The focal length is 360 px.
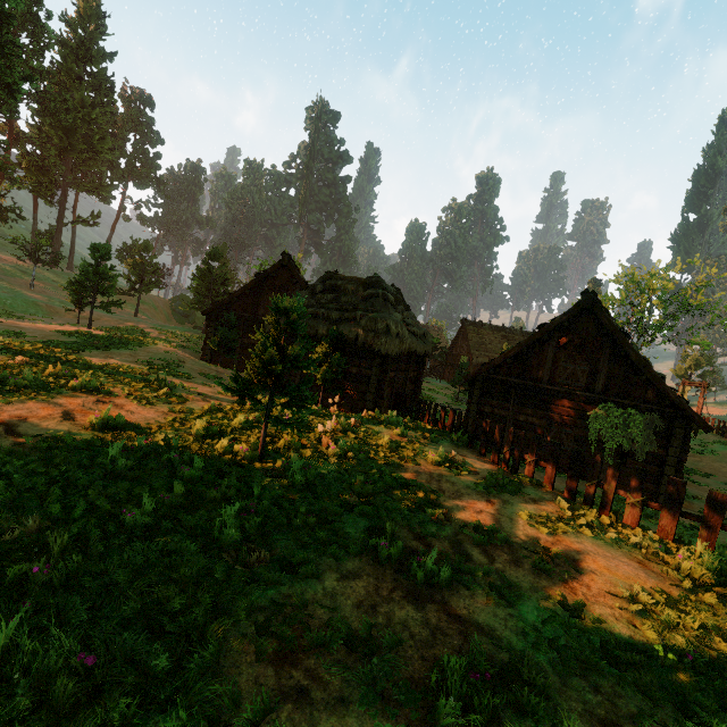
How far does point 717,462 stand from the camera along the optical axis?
22578 mm

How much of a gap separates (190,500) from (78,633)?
8.28ft

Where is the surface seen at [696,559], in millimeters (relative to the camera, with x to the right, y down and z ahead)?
(5682, 3340, 6195)

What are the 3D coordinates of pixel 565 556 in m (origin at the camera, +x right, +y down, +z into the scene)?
(3.28, 3.13, 5.91)

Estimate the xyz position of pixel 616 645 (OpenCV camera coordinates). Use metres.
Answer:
(2.91, 3.25, 4.19)

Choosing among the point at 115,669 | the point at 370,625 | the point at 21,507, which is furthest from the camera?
the point at 21,507

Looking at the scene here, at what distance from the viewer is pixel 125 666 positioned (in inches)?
115

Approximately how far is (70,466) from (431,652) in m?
6.15

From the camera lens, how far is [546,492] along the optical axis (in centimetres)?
902

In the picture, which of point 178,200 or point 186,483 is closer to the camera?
point 186,483

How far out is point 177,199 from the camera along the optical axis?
6869 cm

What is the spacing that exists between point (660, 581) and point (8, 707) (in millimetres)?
7672

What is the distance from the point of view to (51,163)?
4312 cm

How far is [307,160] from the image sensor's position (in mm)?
78000

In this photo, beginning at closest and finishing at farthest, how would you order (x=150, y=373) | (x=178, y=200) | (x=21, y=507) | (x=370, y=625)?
(x=370, y=625), (x=21, y=507), (x=150, y=373), (x=178, y=200)

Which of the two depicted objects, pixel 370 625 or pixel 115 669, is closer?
pixel 115 669

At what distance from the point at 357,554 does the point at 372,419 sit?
27.2 feet

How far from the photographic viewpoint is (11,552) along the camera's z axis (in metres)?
3.87

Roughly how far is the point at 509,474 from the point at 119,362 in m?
14.7

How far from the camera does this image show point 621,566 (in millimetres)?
5777

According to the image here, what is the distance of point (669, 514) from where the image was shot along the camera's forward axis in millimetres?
7293

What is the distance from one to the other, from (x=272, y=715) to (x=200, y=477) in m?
4.45

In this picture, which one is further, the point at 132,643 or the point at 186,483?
the point at 186,483
